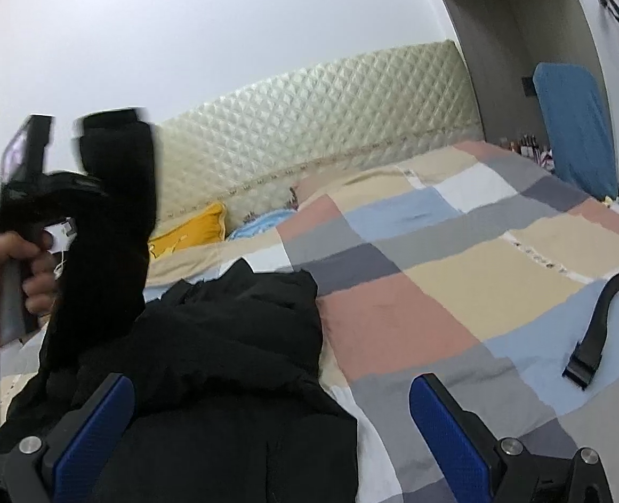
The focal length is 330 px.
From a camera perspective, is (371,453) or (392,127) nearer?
(371,453)

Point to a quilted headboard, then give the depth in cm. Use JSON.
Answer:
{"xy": [328, 105], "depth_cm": 109.1}

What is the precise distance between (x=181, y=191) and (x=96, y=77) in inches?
27.76

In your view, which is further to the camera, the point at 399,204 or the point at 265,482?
the point at 399,204

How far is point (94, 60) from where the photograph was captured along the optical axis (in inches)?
40.98

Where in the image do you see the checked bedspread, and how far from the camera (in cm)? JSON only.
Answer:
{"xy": [461, 271], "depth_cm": 52.4}

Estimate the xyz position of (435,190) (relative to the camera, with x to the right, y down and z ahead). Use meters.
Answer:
(0.341, -0.168, 0.830)

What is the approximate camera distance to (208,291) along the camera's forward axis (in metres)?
0.605

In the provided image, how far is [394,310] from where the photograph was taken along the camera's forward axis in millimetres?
484

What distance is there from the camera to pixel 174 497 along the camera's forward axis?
0.213 metres

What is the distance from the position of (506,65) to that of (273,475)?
5.047ft

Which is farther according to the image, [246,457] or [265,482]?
[246,457]

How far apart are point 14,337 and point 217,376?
217 mm

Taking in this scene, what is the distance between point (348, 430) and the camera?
0.864 feet

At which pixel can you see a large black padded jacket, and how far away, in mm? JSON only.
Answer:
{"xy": [222, 409], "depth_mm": 322}

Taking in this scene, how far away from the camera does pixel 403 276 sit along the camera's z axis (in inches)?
22.37

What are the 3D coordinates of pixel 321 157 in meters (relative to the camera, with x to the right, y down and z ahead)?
(0.048, -0.337, 1.148)

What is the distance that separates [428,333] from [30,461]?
1.433 feet

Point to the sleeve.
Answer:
(110, 249)

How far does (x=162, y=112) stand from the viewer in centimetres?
115.1

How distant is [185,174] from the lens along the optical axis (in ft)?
3.828

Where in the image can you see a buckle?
(579, 362)
